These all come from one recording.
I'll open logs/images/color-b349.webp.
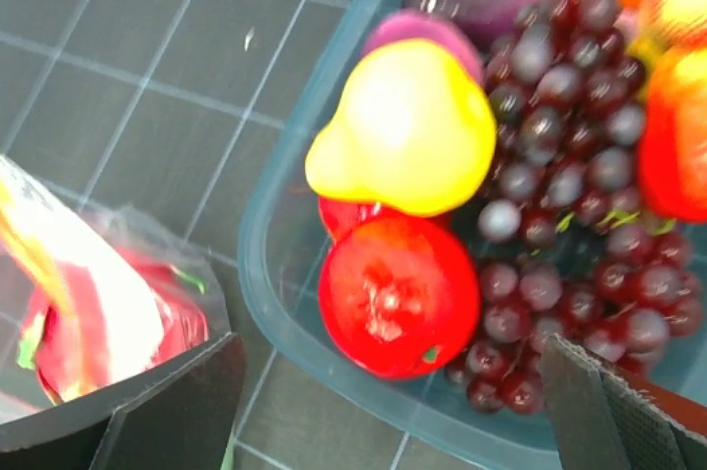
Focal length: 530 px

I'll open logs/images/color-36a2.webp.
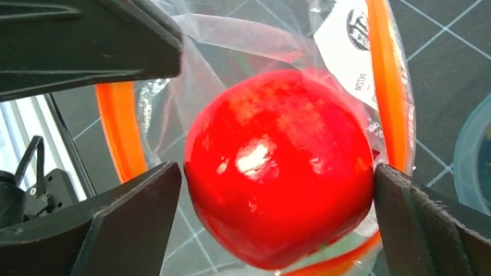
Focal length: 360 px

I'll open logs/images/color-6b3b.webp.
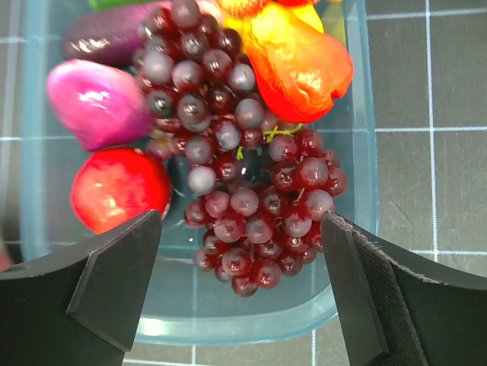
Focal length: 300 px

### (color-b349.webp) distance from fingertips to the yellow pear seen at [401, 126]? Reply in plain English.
The Euclidean distance from the gripper fingertips to the yellow pear seen at [401, 126] is 10.8 centimeters.

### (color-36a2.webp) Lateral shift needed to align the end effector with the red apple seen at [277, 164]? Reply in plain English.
The TCP must translate sideways to align with the red apple seen at [277, 164], by 0.2 centimeters right.

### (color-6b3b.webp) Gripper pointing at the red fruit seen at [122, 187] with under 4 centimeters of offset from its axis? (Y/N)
N

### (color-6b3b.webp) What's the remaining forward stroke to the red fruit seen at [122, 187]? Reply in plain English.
The red fruit seen at [122, 187] lies ahead of the gripper tips, along the gripper axis, by 5.5 centimeters.

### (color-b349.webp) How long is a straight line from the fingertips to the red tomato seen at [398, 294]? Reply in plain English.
The red tomato seen at [398, 294] sits 8.6 centimeters from the gripper's fingertips.

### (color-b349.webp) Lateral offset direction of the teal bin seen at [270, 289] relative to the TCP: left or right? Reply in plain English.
For alignment with the teal bin seen at [270, 289], the direction of travel is left.

